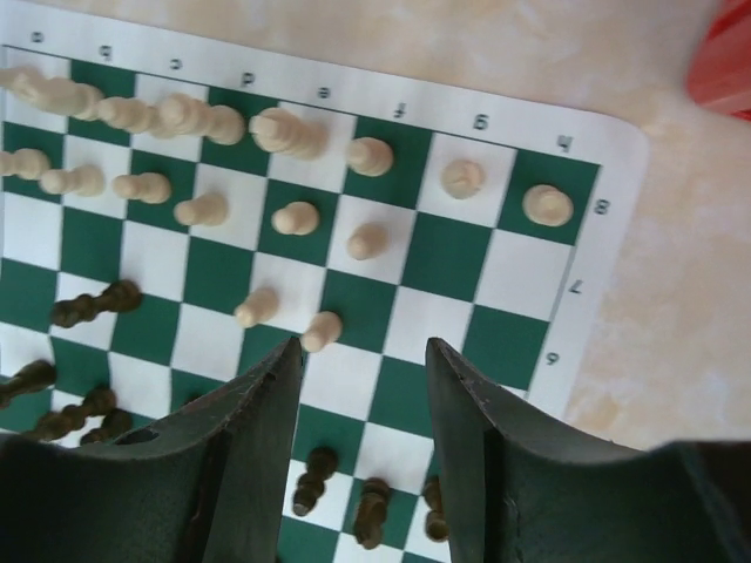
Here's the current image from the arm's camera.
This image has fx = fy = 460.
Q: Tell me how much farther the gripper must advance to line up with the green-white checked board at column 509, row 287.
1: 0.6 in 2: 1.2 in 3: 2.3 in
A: 3
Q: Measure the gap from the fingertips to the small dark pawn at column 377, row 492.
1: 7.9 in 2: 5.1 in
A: 2
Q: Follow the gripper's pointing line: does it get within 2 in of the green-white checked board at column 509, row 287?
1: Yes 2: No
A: 2
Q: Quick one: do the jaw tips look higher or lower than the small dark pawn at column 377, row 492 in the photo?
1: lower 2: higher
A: 2
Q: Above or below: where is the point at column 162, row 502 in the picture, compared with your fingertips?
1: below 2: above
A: 1
